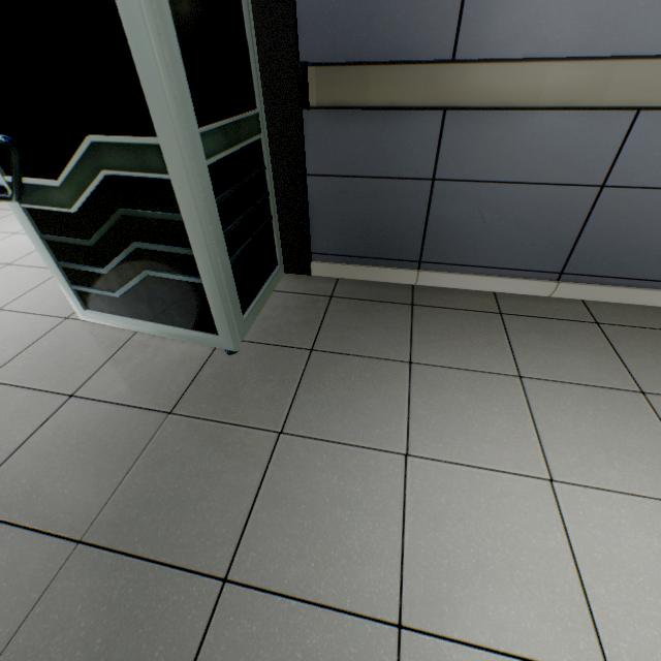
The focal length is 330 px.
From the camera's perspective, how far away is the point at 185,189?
3.91 ft

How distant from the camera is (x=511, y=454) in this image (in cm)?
124

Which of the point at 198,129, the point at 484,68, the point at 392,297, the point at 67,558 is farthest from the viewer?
the point at 392,297

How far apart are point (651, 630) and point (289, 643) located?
37.0 inches

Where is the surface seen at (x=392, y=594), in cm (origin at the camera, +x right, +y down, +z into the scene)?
(18, 74, 93)

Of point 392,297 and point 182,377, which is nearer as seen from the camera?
point 182,377

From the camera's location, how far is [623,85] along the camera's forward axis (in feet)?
4.46

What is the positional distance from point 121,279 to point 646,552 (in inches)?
89.6

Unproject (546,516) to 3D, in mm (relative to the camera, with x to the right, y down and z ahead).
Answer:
(703, 606, 1074)

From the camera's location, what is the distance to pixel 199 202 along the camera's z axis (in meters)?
1.23

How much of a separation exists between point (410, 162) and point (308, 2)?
32.0 inches

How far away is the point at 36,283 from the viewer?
2287 mm

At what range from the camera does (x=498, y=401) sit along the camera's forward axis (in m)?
1.43

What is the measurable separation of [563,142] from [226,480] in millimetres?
2089

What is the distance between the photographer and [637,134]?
4.89 ft

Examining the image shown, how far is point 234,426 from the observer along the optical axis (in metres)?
1.37

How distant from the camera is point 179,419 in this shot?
4.58ft

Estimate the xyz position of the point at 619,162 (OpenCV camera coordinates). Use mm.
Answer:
(1370, -796, 1568)

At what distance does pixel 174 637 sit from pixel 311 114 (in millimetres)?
2119

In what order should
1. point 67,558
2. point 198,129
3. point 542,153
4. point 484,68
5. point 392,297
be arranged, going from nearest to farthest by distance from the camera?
point 67,558
point 198,129
point 484,68
point 542,153
point 392,297

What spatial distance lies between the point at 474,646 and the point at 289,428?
84cm

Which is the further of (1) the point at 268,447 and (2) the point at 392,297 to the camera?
(2) the point at 392,297

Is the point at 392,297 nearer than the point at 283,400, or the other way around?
the point at 283,400
